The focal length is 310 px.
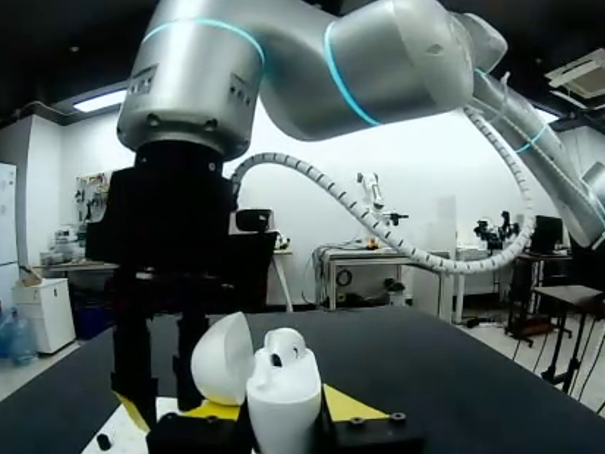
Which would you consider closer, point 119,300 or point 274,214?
point 119,300

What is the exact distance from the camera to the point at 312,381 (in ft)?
0.326

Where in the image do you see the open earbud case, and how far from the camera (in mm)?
(286, 416), 86 mm

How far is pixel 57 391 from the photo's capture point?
0.258 metres

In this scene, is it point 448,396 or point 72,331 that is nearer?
point 448,396

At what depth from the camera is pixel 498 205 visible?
3.159 m

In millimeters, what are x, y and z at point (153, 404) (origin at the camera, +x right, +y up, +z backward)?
(-95, -110, -155)

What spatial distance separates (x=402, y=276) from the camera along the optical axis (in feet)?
10.437

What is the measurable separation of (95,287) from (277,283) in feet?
6.408

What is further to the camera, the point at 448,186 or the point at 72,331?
the point at 448,186

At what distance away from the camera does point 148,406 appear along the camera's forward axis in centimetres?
15.0

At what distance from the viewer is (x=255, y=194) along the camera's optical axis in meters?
3.060

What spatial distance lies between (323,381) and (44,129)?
414.4 cm

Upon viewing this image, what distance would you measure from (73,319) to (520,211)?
16.713ft

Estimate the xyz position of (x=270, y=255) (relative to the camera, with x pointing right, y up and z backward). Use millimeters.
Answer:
(-231, -204, -2212)

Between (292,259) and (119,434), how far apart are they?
9.255ft

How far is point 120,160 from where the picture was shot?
118.70 inches

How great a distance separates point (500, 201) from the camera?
3164 mm
